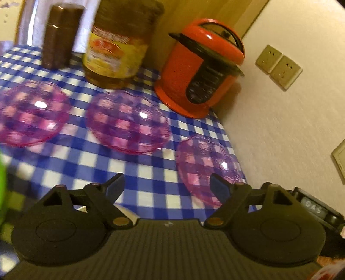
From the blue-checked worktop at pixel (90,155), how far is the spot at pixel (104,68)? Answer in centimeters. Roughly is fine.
22
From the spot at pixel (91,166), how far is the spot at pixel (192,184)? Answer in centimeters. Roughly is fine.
20
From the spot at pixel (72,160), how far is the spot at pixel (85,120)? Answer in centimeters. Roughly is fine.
10
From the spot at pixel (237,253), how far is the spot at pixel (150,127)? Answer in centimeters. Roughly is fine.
34
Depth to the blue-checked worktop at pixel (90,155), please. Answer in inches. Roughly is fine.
10
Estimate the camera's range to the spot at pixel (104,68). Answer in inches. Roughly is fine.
14
